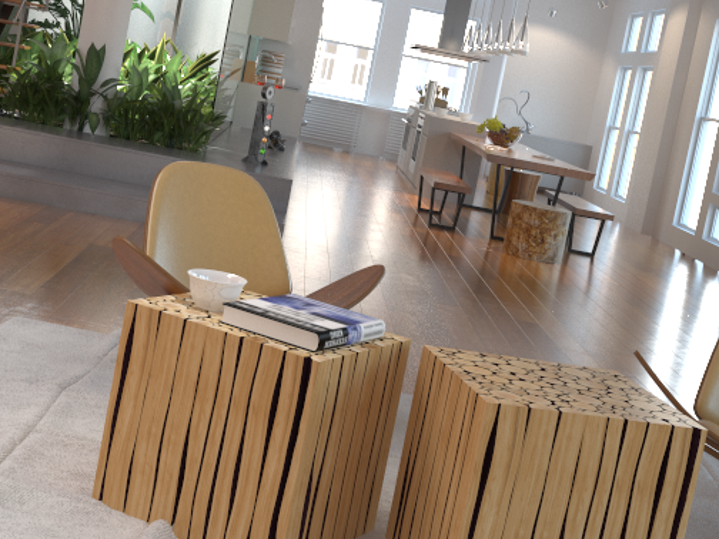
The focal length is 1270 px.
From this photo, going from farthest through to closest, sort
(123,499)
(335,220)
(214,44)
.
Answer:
(214,44) > (335,220) > (123,499)

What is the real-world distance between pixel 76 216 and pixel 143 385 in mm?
4585

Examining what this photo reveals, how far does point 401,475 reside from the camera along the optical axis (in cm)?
327

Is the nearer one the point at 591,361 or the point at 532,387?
the point at 532,387

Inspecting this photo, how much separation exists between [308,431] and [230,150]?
6.88m

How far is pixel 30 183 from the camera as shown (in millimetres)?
7638

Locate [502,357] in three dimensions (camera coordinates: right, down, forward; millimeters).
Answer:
(370, 224, 3290)

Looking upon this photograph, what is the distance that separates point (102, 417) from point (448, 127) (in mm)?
9327

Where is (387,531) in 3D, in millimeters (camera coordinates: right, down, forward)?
(72, 671, 3321)

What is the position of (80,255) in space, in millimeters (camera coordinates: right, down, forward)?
(-1384, -69, 6294)

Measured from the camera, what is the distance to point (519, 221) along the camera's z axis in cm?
954

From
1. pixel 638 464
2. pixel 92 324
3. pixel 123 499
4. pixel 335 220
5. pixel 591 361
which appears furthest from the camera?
pixel 335 220

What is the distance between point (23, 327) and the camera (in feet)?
15.5

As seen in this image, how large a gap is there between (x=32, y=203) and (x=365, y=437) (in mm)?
4947

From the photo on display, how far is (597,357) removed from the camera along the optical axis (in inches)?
248

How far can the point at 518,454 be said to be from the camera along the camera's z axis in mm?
2833

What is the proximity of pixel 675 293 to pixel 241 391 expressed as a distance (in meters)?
6.83

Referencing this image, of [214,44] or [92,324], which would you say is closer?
[92,324]

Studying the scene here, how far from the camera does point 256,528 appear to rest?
9.70 ft

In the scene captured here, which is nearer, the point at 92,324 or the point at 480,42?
the point at 92,324

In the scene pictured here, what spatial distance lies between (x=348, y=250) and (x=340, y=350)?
524 centimetres

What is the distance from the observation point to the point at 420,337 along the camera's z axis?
5942 mm

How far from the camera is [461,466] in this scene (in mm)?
2881
